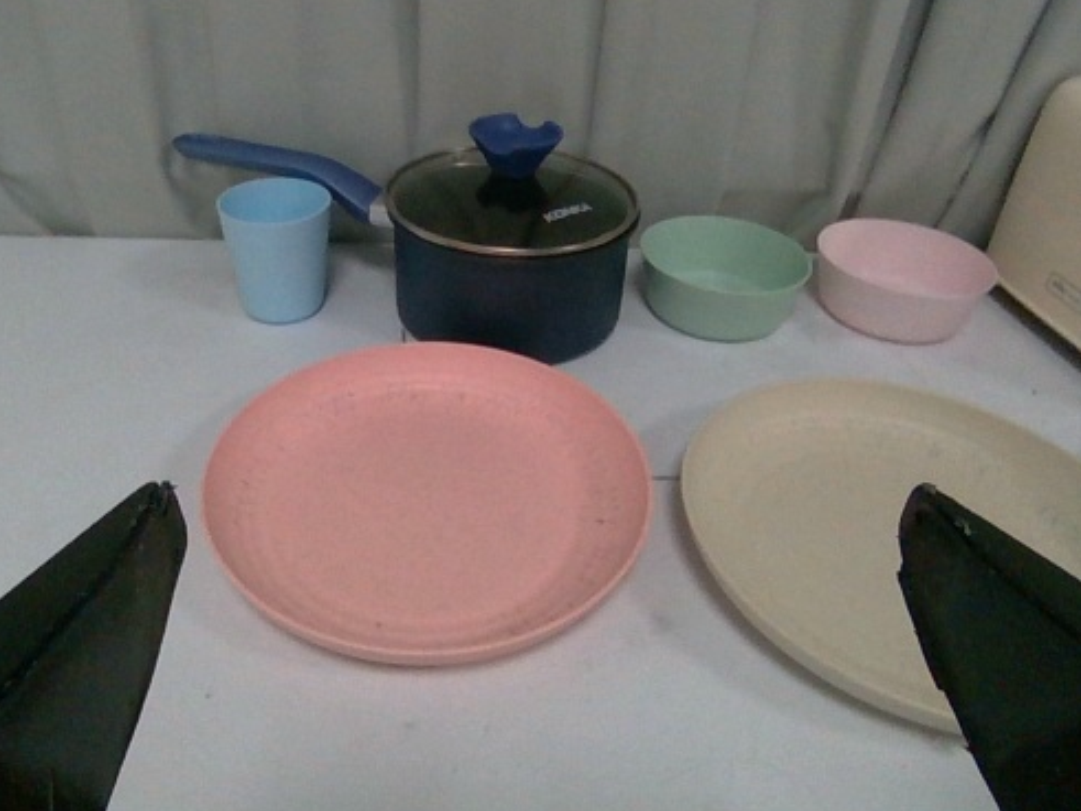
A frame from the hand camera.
I'm about to grab the pink plate at (426,499). How wide is it in cm? Leave out the unit.
Answer: 22.0
Checking: how far is the pink plate at (426,499) from the beige plate at (817,525) in cm? Leave out the unit.
Answer: 20.1
